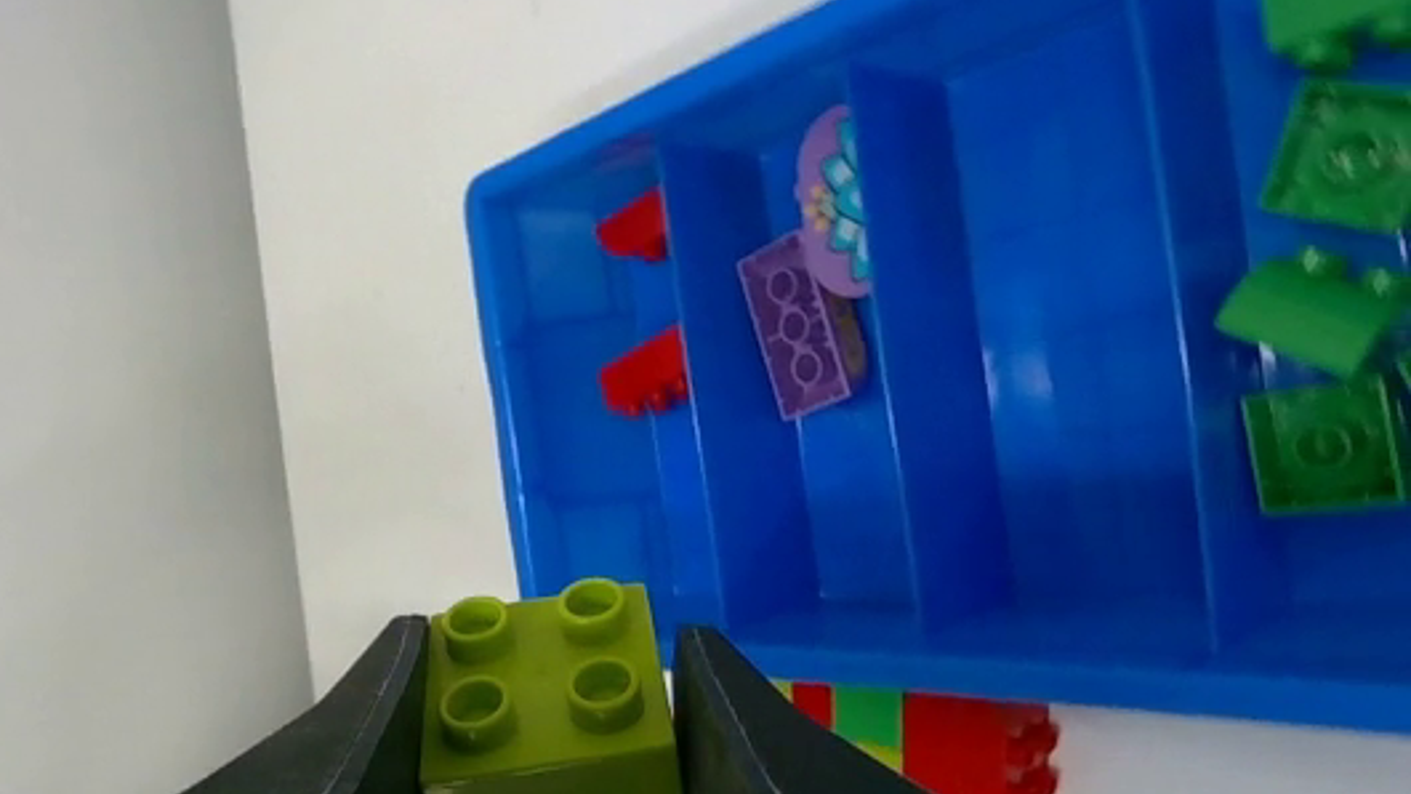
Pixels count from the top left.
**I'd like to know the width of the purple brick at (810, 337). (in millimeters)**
37 mm

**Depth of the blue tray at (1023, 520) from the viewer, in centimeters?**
34.9 cm

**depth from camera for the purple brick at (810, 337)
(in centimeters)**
38.0 cm

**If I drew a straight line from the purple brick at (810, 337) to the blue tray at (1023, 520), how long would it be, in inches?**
3.8 in

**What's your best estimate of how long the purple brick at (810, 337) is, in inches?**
2.4 in

